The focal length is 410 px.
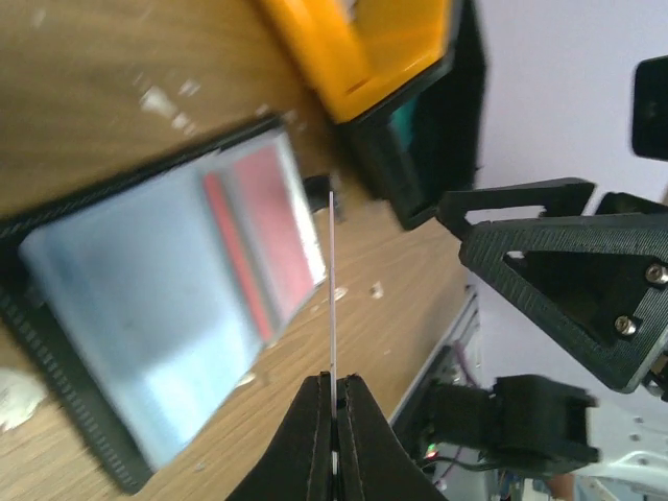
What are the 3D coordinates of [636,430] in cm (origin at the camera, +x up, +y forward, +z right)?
(-15.2, 35.1, 26.3)

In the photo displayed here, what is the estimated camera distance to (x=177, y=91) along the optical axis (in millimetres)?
168

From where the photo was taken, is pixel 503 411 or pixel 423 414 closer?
pixel 503 411

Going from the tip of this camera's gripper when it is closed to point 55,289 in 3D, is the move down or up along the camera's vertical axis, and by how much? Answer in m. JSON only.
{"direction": "up", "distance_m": 0.024}

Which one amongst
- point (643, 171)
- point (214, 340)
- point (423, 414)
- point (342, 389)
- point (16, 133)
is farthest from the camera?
point (643, 171)

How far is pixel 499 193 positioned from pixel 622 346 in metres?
0.091

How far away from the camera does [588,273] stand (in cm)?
17.6

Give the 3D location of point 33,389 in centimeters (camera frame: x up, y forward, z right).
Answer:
(-4.0, 12.1, -8.9)

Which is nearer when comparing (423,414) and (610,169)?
(423,414)

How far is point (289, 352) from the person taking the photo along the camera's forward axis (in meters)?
0.236

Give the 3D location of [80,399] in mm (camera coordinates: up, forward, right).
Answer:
(-46, 129, -80)

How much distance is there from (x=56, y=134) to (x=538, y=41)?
62.8 centimetres

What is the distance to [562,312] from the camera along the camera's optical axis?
149 mm

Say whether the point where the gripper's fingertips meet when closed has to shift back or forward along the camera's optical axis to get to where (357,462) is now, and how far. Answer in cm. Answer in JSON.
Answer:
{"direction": "back", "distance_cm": 3.7}

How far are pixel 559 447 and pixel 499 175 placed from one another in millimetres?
406

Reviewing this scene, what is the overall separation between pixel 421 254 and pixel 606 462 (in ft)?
0.810

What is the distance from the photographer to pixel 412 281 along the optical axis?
427 millimetres

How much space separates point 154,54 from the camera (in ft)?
0.519

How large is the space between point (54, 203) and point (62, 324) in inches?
1.49

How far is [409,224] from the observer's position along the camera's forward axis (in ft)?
1.046

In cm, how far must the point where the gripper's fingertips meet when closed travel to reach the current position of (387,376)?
28.5

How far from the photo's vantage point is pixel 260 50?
214mm

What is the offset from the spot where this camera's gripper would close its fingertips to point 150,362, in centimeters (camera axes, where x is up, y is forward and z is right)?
(-0.5, 5.2, -6.7)

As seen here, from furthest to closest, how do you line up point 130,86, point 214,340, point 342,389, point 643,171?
point 643,171, point 214,340, point 130,86, point 342,389

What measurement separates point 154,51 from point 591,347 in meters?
0.198

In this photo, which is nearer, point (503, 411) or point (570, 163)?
point (503, 411)

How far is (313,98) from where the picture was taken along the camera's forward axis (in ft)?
0.849
